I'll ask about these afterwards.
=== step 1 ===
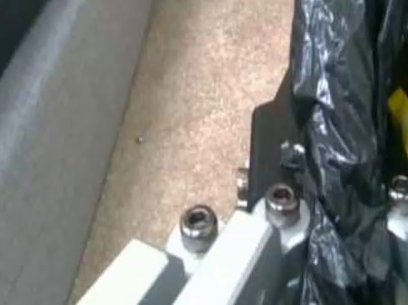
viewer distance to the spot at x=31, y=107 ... 41.8 cm
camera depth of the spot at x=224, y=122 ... 56.3 cm
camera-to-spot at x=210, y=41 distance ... 64.0 cm
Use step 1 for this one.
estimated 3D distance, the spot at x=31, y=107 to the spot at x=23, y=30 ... 6.2 cm
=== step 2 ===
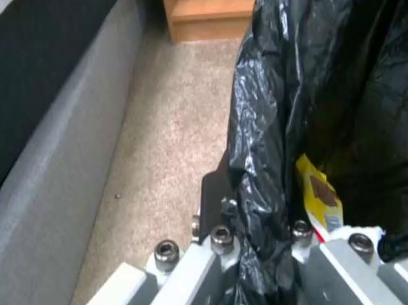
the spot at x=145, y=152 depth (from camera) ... 60.7 cm
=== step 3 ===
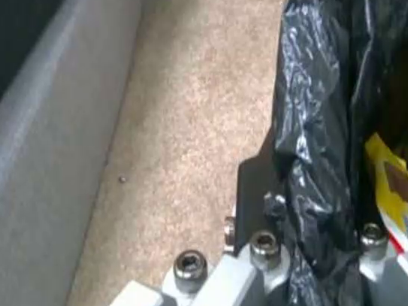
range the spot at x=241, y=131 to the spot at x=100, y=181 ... 22.5 cm
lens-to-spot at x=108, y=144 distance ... 60.1 cm
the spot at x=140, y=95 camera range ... 65.4 cm
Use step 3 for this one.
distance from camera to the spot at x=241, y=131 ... 56.2 cm
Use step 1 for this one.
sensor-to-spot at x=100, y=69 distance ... 53.4 cm
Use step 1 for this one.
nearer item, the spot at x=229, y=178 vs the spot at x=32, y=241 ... the spot at x=32, y=241
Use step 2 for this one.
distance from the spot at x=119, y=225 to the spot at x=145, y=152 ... 14.0 cm
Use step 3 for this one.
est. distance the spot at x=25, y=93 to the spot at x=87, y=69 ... 11.9 cm
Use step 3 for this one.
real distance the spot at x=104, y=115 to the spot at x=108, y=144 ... 3.7 cm
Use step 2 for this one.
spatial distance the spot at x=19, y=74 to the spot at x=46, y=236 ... 17.8 cm
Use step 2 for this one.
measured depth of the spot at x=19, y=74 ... 36.2 cm
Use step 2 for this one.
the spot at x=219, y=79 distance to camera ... 70.7 cm
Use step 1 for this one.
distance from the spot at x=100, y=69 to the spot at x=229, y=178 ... 19.6 cm
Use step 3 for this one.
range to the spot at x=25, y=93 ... 42.7 cm
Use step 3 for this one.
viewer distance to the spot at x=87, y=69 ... 53.5 cm
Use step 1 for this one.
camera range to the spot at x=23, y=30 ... 42.8 cm
